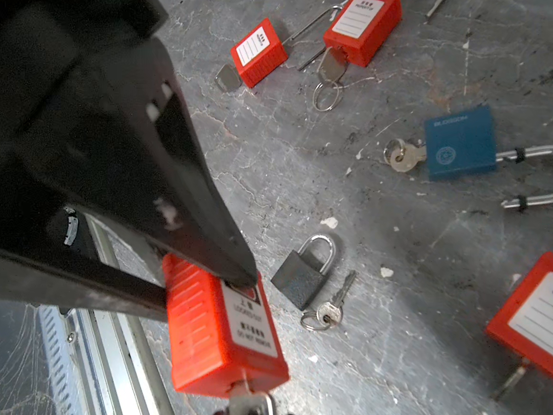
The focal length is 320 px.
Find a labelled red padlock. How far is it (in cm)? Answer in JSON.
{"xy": [225, 348], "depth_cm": 8.8}
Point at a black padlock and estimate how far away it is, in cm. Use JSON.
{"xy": [298, 281], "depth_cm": 22.3}
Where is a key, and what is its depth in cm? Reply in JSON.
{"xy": [330, 310], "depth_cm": 21.7}
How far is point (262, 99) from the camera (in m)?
0.305
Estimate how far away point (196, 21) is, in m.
0.401
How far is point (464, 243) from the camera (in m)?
0.187
